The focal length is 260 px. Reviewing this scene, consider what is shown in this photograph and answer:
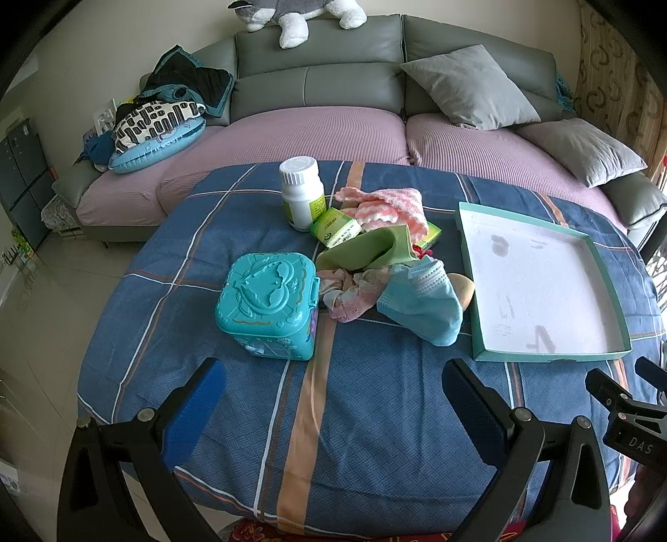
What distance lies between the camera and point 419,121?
2.440 feet

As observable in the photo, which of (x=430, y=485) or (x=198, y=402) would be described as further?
(x=430, y=485)

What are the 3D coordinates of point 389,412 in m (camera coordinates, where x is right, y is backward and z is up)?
(0.051, -0.204, -0.112)

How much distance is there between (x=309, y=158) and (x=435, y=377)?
0.302 meters

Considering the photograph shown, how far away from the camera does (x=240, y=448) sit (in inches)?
7.48

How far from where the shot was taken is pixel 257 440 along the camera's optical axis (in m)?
0.196

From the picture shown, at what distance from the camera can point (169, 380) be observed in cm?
22.9

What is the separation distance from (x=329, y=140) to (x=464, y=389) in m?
0.647

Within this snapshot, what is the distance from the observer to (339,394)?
0.220m

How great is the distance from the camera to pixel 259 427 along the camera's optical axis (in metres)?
0.204

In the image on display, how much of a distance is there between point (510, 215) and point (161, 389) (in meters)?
0.528

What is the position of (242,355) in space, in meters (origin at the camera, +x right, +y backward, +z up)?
(-0.094, -0.249, -0.072)

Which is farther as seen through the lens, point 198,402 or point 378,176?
point 378,176

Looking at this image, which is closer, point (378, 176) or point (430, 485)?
point (430, 485)

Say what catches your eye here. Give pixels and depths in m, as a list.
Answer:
- grey sofa (317, 79): 0.783 m
- worktop (374, 417): 0.203 m

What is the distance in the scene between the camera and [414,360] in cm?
23.4

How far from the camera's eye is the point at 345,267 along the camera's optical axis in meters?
0.277

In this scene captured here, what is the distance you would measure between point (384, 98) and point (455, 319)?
0.998m
